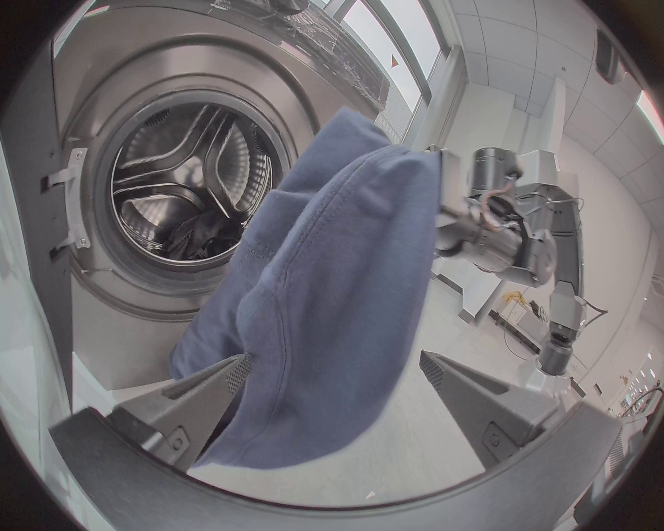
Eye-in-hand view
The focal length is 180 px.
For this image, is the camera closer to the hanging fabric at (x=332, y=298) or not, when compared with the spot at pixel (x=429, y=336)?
yes

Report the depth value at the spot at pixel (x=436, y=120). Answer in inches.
around 55.0 inches

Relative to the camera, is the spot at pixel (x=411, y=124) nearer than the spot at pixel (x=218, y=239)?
no

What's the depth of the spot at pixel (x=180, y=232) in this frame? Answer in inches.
around 13.3 inches

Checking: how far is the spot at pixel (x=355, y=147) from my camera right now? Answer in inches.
around 4.2 inches

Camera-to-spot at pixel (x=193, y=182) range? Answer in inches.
around 15.1 inches

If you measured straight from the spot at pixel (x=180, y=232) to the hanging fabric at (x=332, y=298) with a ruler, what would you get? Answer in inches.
around 17.2 inches

